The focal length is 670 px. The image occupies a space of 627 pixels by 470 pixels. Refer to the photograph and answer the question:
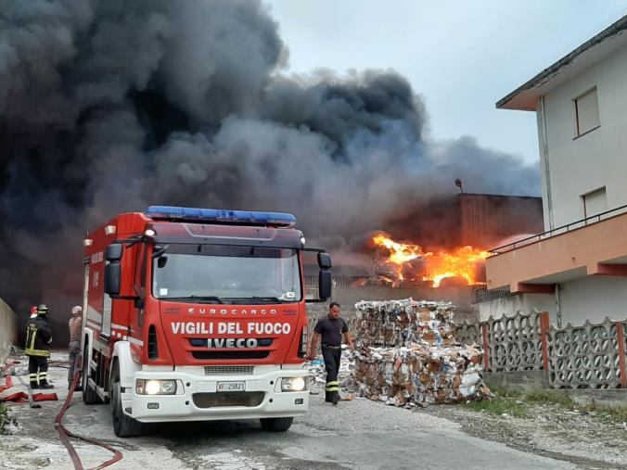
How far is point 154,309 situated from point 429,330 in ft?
22.8

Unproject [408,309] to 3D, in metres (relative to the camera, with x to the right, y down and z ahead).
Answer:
(1.81, 1.42, 12.65)

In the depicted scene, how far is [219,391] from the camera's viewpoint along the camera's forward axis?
22.0 ft

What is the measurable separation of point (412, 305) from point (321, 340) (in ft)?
9.41

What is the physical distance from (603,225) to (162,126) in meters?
21.0

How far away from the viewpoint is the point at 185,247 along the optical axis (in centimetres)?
703

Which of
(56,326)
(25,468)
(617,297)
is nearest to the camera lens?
(25,468)

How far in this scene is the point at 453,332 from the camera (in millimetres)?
13030

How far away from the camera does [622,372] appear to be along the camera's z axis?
936 centimetres

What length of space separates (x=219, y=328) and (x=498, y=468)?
300 cm

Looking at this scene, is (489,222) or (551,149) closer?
(551,149)

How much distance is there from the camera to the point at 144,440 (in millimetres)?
7298

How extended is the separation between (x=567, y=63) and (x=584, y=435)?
37.3 ft

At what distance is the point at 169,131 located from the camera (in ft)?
99.4

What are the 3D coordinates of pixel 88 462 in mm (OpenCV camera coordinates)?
(-2031, 2055, 6097)

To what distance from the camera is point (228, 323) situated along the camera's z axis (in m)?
6.79

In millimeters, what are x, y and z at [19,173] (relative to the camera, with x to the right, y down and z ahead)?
(-11996, -2504, 27678)

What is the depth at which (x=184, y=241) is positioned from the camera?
7031mm

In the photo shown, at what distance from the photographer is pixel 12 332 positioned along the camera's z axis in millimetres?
24164

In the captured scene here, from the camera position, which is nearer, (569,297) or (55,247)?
(569,297)

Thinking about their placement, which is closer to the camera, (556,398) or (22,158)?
(556,398)

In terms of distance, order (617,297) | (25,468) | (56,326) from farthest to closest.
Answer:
(56,326), (617,297), (25,468)

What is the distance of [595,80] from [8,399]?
1506 centimetres
